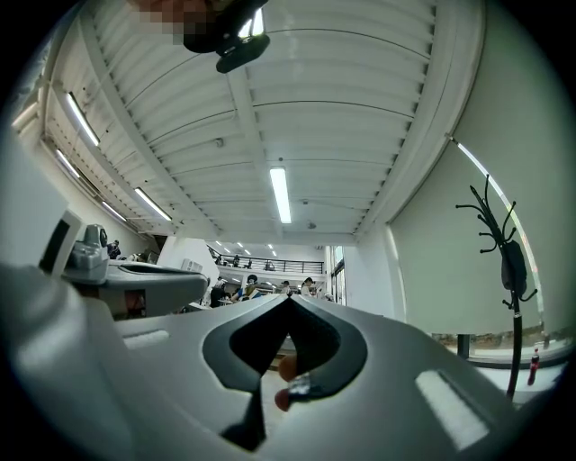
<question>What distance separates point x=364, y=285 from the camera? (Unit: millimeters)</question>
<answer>2702</answer>
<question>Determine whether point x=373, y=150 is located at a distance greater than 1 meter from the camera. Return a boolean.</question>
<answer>true</answer>
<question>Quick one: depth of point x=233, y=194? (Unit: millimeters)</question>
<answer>2415</answer>
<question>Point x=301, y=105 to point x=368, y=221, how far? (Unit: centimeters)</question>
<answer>234.8</answer>
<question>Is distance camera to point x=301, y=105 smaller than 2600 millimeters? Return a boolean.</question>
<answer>true</answer>
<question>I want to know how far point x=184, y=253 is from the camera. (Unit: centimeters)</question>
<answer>436.3</answer>
